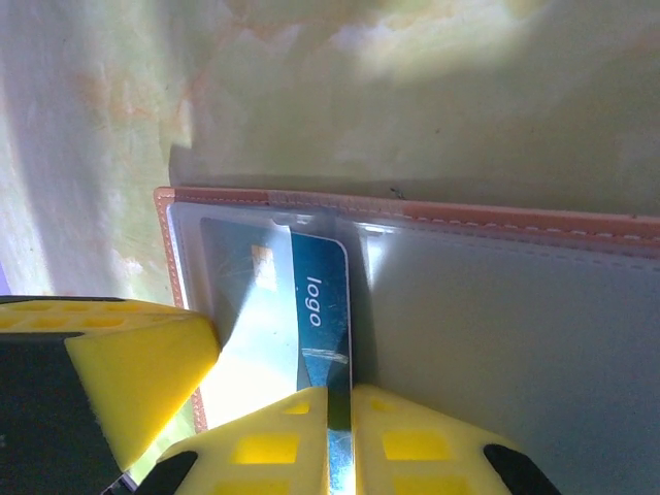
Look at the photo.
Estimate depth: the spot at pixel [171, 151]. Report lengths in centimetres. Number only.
13.4
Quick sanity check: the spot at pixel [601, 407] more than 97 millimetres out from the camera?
No
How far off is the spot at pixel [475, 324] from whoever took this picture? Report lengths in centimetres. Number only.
7.4
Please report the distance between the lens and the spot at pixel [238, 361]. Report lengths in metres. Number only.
0.124
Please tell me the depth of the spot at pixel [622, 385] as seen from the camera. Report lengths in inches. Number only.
2.4
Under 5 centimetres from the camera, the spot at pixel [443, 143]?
No
